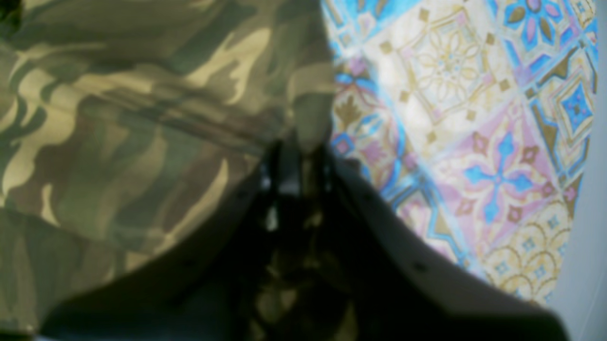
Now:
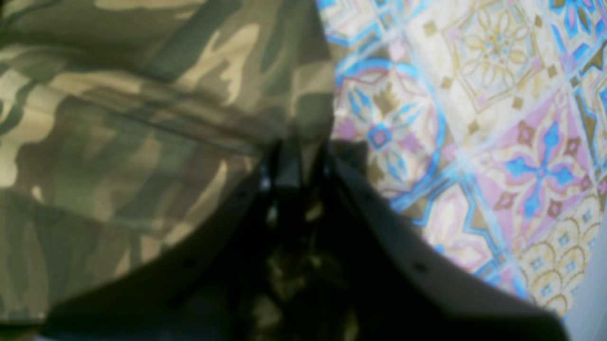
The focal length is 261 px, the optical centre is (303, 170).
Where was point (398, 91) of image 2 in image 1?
[359, 104]
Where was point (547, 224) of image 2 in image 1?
[509, 229]
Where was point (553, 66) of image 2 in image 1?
[505, 80]
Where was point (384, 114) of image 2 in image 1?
[346, 125]
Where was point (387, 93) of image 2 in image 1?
[348, 105]
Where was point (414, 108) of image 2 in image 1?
[374, 119]
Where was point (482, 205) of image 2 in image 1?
[444, 211]
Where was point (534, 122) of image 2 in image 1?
[487, 133]
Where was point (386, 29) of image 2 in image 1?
[345, 48]
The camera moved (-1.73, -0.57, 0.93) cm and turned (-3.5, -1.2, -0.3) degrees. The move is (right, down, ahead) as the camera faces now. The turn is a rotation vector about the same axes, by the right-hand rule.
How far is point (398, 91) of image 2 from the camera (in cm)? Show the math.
In image 1: (359, 104)
Lens distortion: small
Corrected for the turn = (359, 104) rotated by (3.5, 1.2, 0.3) degrees = (366, 87)
Parallax in x = 366 - 398 = -32 px
Pixels from centre = 366 - 303 = 63 px
Depth = (focal length * move right - pixels from centre * move ahead) / parallax = (261 * (-1.73) - 63 * 0.93) / (-32) = (-451.53 - 58.59) / (-32) = -510.12 / (-32) = 15.9 cm
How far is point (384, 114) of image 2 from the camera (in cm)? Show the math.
In image 1: (346, 125)
Lens distortion: small
Corrected for the turn = (346, 125) rotated by (3.5, 1.2, 0.3) degrees = (352, 108)
Parallax in x = 352 - 384 = -32 px
Pixels from centre = 352 - 303 = 49 px
Depth = (focal length * move right - pixels from centre * move ahead) / parallax = (261 * (-1.73) - 49 * 0.93) / (-32) = (-451.53 - 45.57) / (-32) = -497.1 / (-32) = 15.5 cm
